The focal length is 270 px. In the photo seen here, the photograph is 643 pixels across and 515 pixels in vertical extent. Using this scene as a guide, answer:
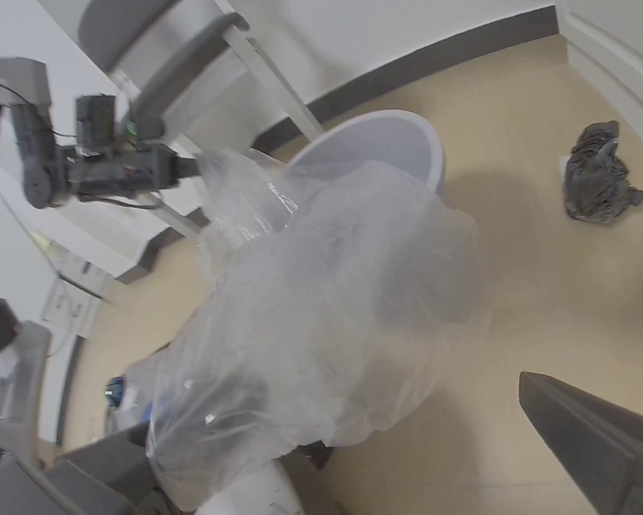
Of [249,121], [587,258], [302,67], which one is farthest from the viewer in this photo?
[249,121]

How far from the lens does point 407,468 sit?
0.974ft

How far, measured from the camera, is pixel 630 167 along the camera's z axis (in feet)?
0.79

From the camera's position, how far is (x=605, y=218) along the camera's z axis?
209mm

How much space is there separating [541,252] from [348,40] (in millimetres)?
792

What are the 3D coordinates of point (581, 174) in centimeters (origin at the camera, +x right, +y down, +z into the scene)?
(28.5, -9.3, 20.6)

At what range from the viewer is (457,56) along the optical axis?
0.64 meters

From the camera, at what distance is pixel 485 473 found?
235mm

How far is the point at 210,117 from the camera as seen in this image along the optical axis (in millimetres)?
899

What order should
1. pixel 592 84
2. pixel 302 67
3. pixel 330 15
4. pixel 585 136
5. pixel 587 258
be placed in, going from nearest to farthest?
pixel 585 136 → pixel 587 258 → pixel 592 84 → pixel 330 15 → pixel 302 67

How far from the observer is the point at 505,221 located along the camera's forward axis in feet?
1.19

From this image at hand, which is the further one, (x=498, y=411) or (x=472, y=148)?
(x=472, y=148)

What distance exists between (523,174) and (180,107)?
0.60 meters

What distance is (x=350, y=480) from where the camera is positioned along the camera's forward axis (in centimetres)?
33.6

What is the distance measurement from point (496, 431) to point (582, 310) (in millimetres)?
189

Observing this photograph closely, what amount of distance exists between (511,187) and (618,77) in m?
0.29

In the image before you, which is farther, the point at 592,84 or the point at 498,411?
the point at 592,84

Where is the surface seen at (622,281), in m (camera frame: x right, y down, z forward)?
(0.374, 0.037, 0.212)

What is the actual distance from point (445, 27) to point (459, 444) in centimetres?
97.0

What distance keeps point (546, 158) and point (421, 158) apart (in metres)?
0.31

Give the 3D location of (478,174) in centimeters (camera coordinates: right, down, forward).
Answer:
(28.6, -15.5, 43.4)

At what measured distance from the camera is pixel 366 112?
81.4cm

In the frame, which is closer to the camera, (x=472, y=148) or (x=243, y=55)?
(x=243, y=55)
